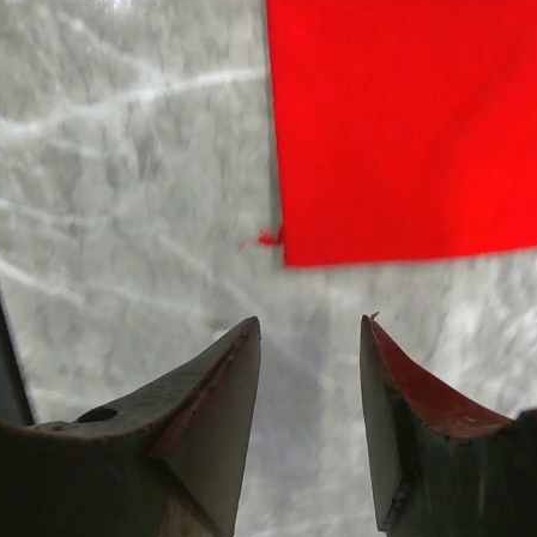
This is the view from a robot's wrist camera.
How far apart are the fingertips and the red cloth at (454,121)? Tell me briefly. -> Right now, the red cloth at (454,121) is 0.089m from the gripper tips.
